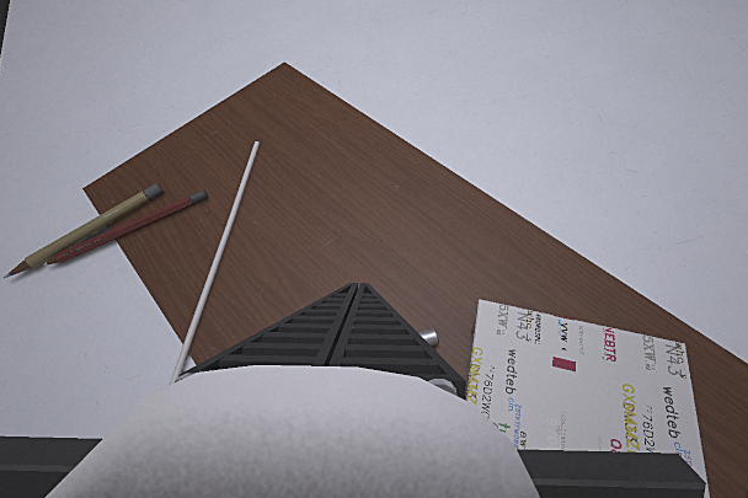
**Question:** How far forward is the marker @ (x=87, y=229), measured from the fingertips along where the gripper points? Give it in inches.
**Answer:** Approximately 7.3 inches.

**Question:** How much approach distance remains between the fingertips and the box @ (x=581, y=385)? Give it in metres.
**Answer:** Approximately 0.067 metres.

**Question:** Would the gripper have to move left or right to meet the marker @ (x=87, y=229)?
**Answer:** Left.

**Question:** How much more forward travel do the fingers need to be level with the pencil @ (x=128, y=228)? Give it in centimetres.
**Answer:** Approximately 18.5 centimetres.

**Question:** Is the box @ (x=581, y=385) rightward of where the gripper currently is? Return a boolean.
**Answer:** True

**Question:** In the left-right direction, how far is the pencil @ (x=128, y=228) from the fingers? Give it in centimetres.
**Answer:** Left: 21.5 centimetres.

